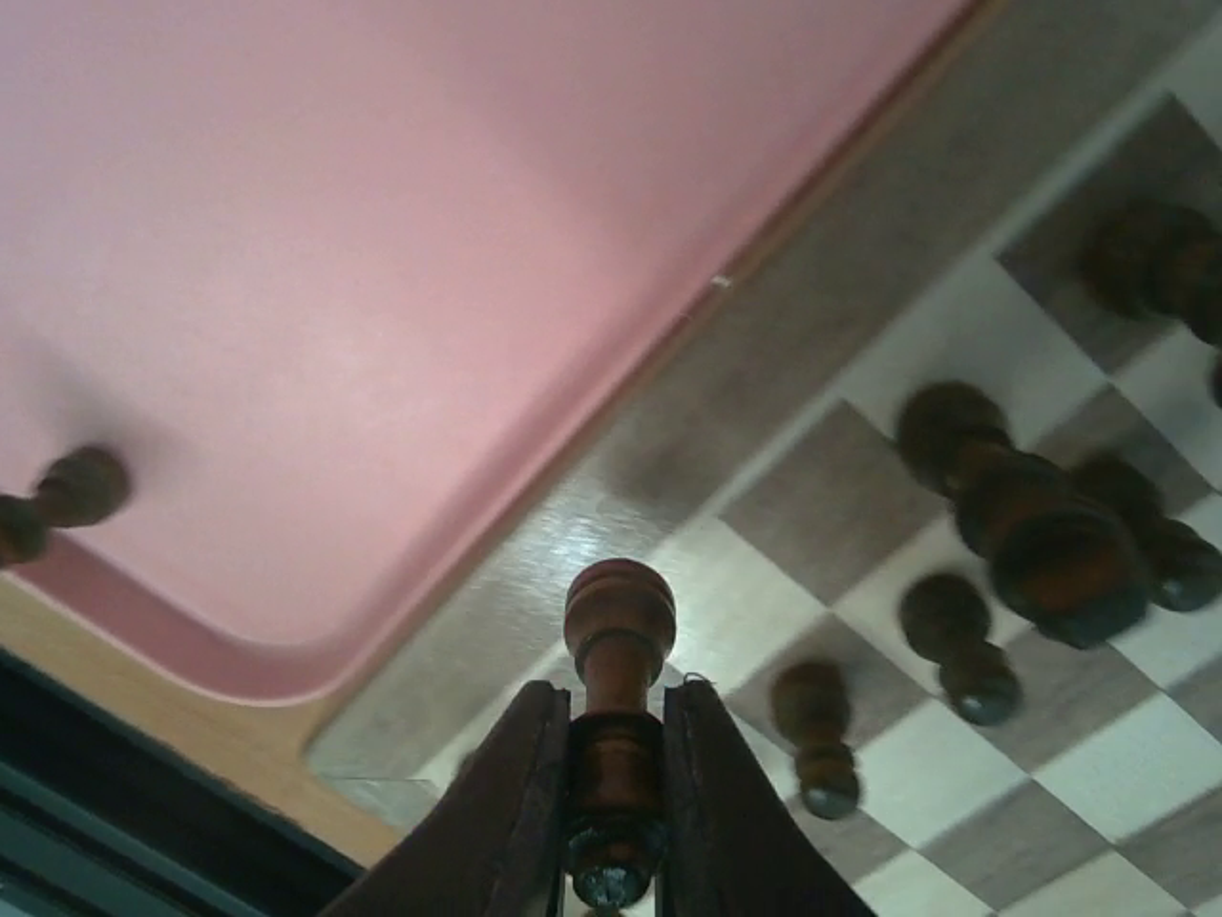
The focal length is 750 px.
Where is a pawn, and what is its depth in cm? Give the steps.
Pixel: (944, 612)
Edges: (918, 582), (1011, 715)
Size in the image = sqrt((1011 - 918)^2 + (715 - 582)^2) = 162 px
Actual size ≈ 2.9 cm
Depth = focal length * actual size / size in the image = 750 * 2.9 / 162 = 13.4 cm
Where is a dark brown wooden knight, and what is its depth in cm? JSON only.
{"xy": [1058, 553], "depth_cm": 7.9}
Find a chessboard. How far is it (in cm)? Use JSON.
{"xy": [749, 476], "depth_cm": 13.3}
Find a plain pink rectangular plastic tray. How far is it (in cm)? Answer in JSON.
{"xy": [337, 253], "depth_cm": 14.4}
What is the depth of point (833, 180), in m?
0.114
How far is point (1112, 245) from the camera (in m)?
0.109
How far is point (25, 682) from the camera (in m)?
0.225
